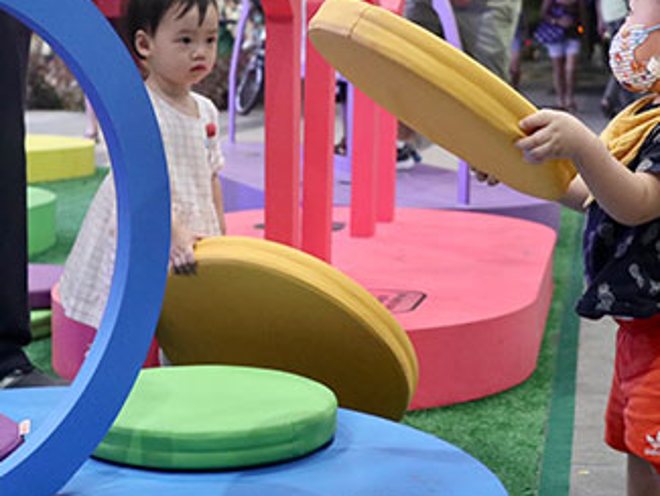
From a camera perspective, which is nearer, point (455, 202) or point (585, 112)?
point (455, 202)

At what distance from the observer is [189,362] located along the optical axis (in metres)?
2.73

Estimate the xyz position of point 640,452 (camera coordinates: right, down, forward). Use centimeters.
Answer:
(52, 34, 201)

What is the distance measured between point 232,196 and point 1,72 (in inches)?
122

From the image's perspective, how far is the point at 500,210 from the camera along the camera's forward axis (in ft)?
17.2

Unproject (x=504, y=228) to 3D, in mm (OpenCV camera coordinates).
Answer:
(670, -73, 4619)

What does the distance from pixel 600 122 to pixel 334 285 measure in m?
10.9

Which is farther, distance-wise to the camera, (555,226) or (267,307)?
(555,226)

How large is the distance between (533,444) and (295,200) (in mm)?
879

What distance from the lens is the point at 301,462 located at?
2133 millimetres

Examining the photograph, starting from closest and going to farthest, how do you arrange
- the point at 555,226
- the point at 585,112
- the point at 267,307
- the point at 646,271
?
the point at 646,271
the point at 267,307
the point at 555,226
the point at 585,112

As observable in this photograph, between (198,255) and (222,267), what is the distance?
0.19 feet

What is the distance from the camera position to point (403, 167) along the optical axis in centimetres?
677

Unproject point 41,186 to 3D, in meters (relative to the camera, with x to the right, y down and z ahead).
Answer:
(-1.77, -0.39, 7.59)

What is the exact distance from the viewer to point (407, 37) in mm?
1749

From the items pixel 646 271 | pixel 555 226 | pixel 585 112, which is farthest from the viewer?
pixel 585 112

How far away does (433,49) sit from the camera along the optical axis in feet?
5.77

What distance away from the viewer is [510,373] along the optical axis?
3.40 metres

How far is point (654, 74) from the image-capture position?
1.97m

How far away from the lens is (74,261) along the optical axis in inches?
124

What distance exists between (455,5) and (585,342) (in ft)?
8.61

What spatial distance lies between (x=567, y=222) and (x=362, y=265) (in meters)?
3.05

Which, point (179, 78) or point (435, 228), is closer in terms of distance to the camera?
point (179, 78)
